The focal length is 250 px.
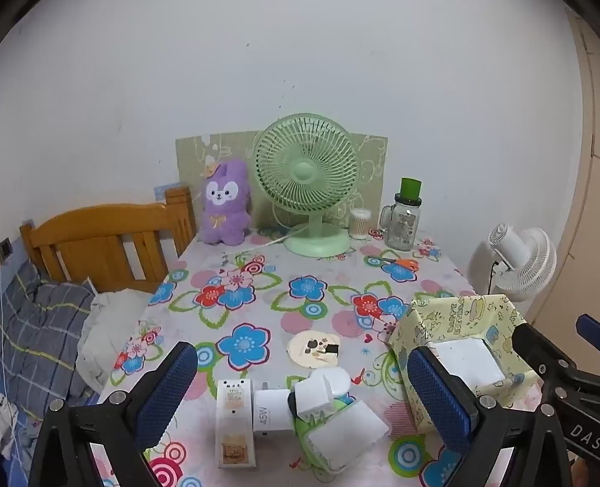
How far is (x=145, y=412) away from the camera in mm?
53

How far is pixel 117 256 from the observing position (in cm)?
73.2

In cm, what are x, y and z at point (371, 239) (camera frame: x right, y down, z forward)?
(20.1, -1.4, 69.4)

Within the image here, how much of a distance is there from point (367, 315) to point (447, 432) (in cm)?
37.8

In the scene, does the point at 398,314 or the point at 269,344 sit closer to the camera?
the point at 269,344

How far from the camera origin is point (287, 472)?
0.616ft

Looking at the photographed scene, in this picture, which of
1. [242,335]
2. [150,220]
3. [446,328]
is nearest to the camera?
[446,328]

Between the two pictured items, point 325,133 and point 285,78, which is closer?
point 325,133

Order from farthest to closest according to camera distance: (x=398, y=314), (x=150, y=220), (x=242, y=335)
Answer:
(x=150, y=220), (x=398, y=314), (x=242, y=335)

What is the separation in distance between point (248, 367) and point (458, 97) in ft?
2.908

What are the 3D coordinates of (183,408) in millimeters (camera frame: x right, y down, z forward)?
(-154, 209, 251)

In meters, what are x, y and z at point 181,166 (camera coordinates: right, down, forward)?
(-0.342, -0.233, 0.658)

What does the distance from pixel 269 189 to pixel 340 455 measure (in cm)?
48.0

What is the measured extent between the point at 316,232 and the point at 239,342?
14.13 inches

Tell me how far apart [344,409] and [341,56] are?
757 millimetres

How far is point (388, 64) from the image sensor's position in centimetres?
54.5

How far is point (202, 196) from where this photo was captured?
2.127 ft

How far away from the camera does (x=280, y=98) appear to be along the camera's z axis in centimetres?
59.4

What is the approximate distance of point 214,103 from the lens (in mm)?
586

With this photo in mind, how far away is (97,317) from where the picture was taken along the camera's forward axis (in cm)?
46.4

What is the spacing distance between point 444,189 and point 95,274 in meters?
1.302

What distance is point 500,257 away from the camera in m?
0.664

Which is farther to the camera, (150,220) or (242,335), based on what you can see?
(150,220)
